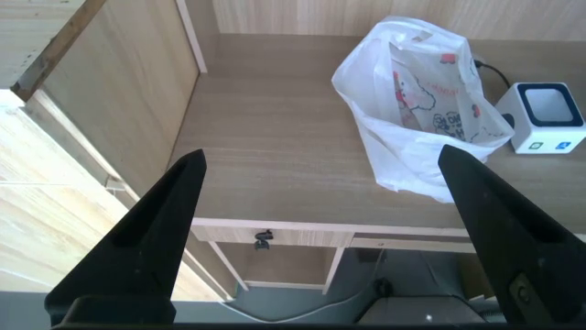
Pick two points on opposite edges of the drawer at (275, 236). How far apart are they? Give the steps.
Real size: about 27.1 cm
Edge pixels: (194, 233), (350, 240)
Apparent size = sqrt((350 - 194)^2 + (240 - 233)^2) = 156 px
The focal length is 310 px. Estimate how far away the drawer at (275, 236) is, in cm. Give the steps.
Distance from the camera = focal length * real size / apparent size = 310 * 27.1 / 156 = 53.9 cm
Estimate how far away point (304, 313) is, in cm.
101.4
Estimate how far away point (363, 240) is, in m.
0.532
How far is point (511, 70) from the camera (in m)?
0.622
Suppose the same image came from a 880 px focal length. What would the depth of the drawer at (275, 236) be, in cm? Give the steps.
Distance from the camera = focal length * real size / apparent size = 880 * 27.1 / 156 = 152.9 cm
